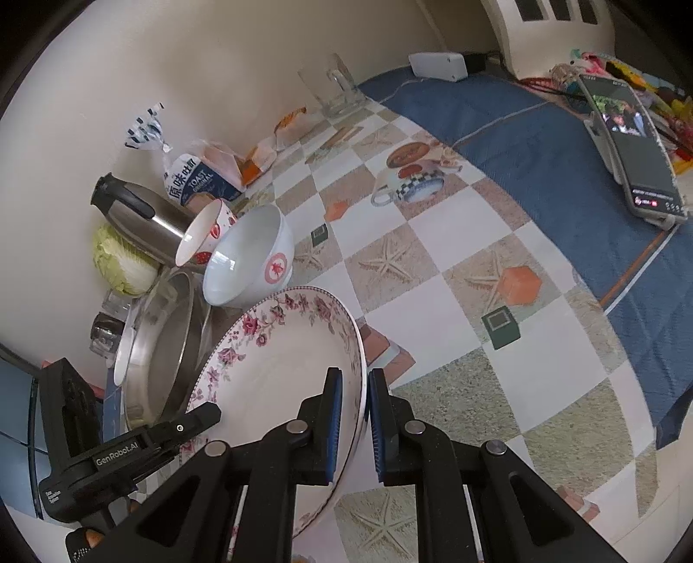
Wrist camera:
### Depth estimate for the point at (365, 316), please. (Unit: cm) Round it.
About 20cm from the camera.

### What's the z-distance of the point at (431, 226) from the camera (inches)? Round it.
Maybe 8in.

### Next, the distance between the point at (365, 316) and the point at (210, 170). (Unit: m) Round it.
It comes to 0.40m.

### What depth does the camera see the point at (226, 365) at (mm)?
I'd say 205mm.

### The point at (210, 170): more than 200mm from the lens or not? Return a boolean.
True

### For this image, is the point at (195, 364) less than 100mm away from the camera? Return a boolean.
False

